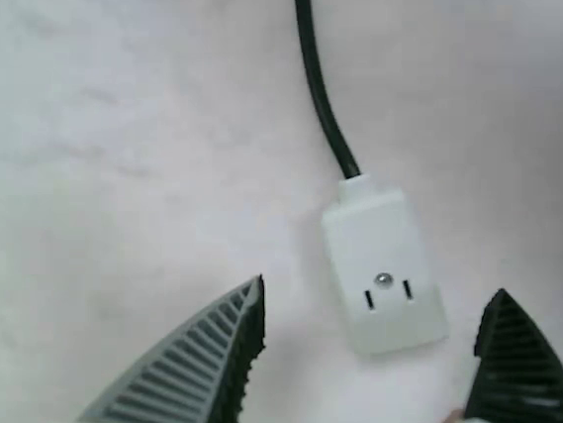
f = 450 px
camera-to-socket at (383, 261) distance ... 15.3 cm
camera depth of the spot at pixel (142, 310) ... 17.3 cm
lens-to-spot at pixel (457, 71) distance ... 13.6 cm
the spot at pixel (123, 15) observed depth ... 15.0 cm
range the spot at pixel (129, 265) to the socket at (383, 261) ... 9.4 cm
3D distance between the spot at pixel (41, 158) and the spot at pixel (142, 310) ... 6.7 cm
